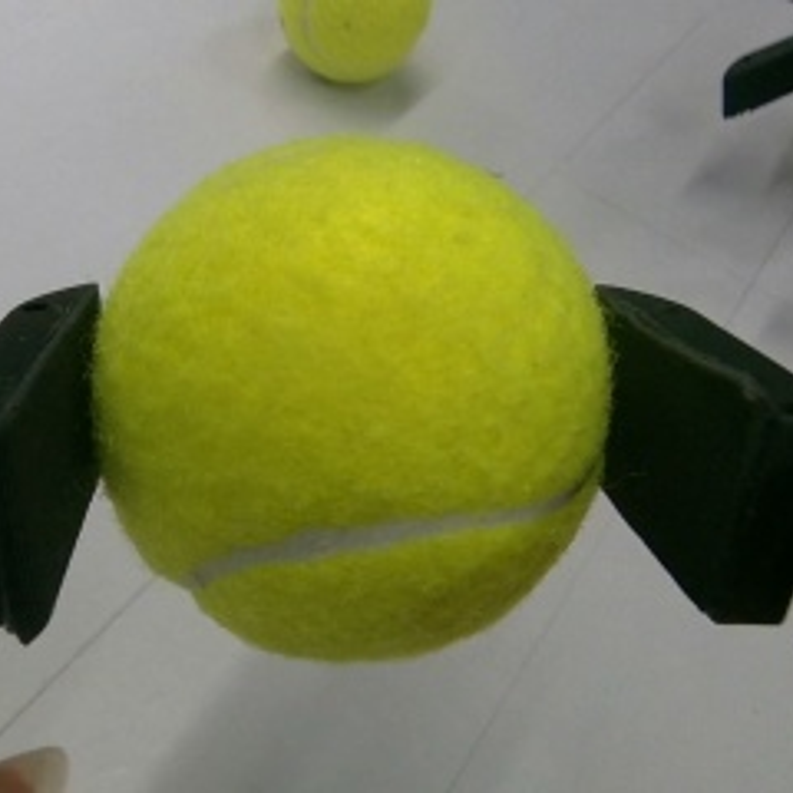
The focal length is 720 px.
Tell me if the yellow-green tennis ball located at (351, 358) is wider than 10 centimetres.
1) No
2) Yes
1) No

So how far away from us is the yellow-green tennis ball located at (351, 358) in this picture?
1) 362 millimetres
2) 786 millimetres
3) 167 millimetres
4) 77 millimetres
4) 77 millimetres

